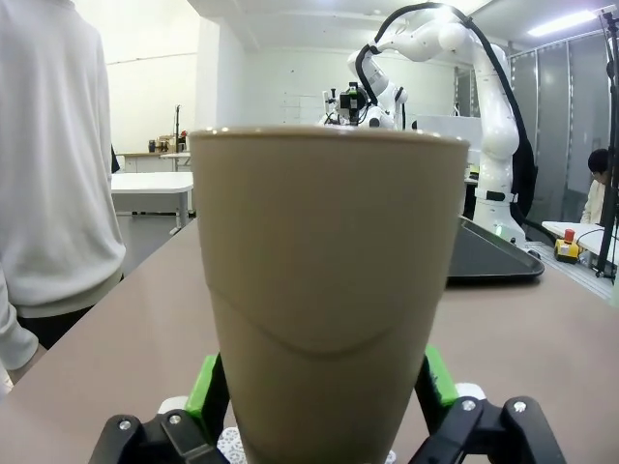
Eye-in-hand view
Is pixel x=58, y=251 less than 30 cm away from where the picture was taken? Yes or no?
no

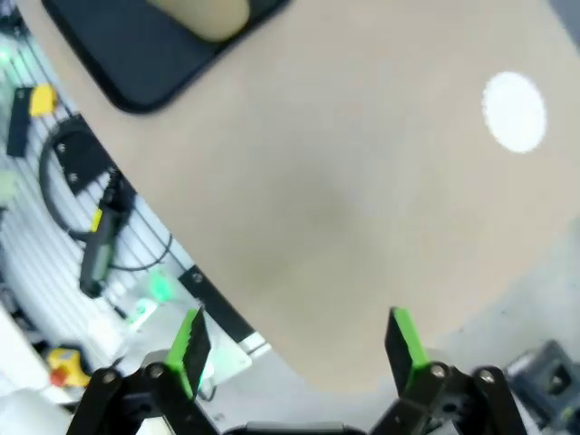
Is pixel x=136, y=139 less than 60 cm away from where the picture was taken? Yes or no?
yes

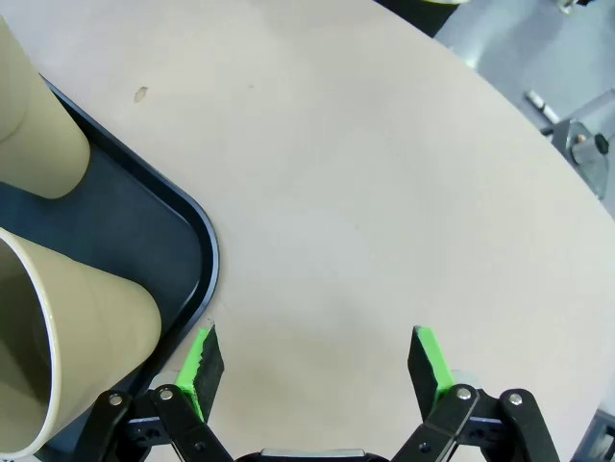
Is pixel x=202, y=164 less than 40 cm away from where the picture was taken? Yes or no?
yes

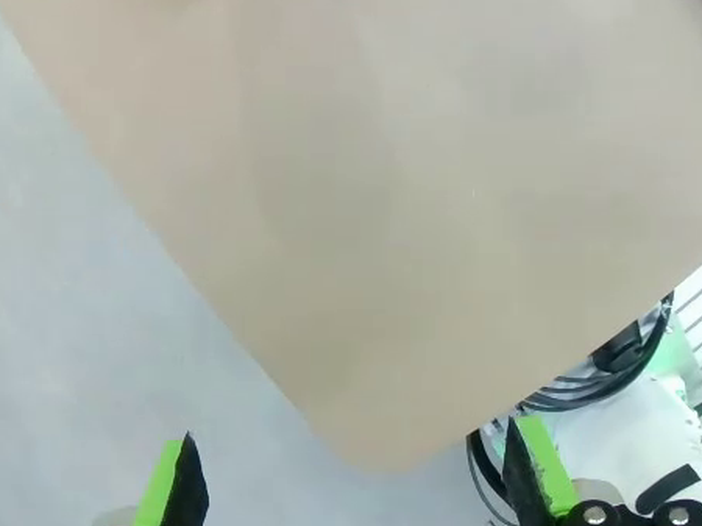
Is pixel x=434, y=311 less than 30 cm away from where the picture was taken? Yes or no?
no

